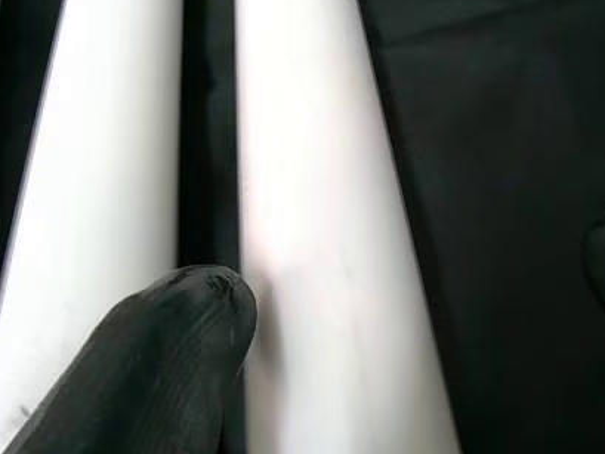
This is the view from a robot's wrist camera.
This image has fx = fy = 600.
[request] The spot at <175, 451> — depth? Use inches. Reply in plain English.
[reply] The spot at <175, 451> has a depth from the camera of 2.7in.
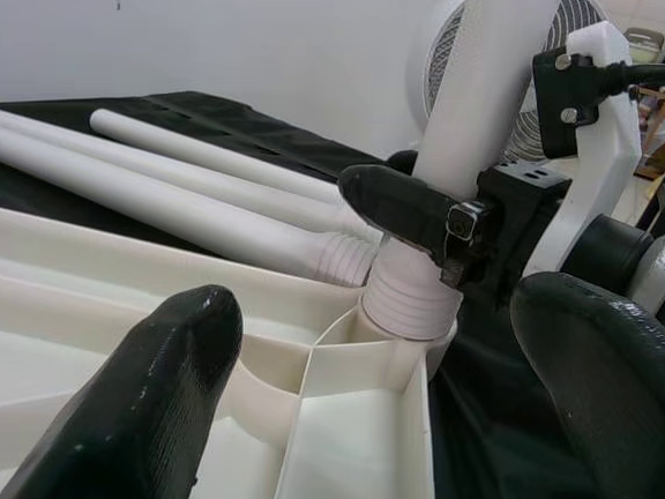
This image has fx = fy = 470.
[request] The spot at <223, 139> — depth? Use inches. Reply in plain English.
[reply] The spot at <223, 139> has a depth from the camera of 23.0in.
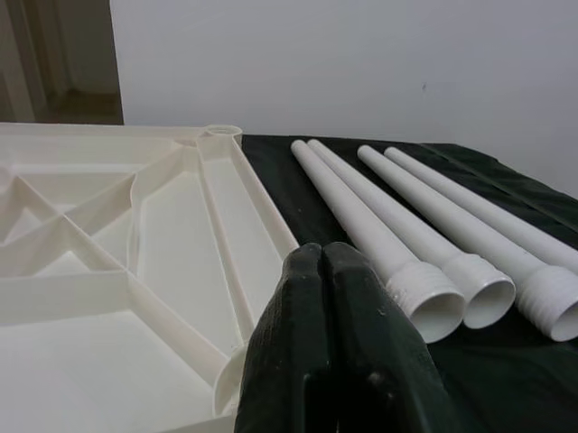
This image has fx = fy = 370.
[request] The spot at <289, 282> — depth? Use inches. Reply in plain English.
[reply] The spot at <289, 282> has a depth from the camera of 2.8in.
